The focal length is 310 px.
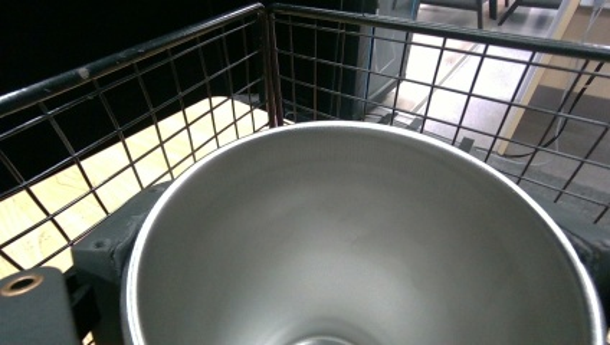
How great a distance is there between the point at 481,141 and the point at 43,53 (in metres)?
1.608

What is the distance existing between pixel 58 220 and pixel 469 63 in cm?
234.8

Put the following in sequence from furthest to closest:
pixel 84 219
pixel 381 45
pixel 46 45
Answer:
pixel 381 45
pixel 46 45
pixel 84 219

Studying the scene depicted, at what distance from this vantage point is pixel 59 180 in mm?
294

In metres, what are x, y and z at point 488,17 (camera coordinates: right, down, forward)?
(1.679, -1.412, 2.810)

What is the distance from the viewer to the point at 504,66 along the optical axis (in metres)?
1.997

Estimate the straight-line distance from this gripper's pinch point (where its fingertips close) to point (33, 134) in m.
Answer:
1.024

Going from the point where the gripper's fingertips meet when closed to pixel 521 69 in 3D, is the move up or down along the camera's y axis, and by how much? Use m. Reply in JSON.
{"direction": "up", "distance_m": 0.664}

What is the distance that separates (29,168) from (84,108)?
0.708 ft

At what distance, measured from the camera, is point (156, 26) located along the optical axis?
95.6 centimetres

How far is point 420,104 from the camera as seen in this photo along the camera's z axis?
1650 millimetres

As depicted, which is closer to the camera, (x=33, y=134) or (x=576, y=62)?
(x=33, y=134)

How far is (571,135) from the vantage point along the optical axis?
4.634ft

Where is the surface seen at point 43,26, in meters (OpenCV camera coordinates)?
(-0.632, -0.357, 0.755)

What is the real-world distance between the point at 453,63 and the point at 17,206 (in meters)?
2.308

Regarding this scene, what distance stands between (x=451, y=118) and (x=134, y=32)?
1403mm

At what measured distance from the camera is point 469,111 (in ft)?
5.279

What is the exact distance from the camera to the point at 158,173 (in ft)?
1.004

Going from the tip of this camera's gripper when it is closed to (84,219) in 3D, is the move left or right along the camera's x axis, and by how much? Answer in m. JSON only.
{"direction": "left", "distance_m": 0.190}

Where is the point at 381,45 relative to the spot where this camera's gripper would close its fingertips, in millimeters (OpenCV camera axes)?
(344, -585, 1287)

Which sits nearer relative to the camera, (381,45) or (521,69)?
(381,45)

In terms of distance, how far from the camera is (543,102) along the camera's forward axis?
47.19 inches

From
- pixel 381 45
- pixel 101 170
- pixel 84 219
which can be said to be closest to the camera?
pixel 84 219

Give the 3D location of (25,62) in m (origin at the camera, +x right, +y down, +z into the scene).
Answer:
(-0.676, -0.269, 0.754)

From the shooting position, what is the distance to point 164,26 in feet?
3.200

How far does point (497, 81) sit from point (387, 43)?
0.864 metres
